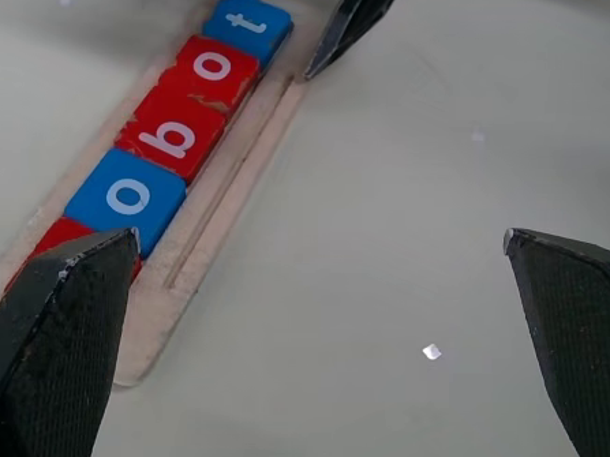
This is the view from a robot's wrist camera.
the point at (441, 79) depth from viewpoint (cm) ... 23.3
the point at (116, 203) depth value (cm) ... 18.0
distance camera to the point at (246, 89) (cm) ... 21.4
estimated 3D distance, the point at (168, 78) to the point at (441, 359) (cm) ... 14.4
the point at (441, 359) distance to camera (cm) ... 17.6
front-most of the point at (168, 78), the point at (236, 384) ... point at (236, 384)
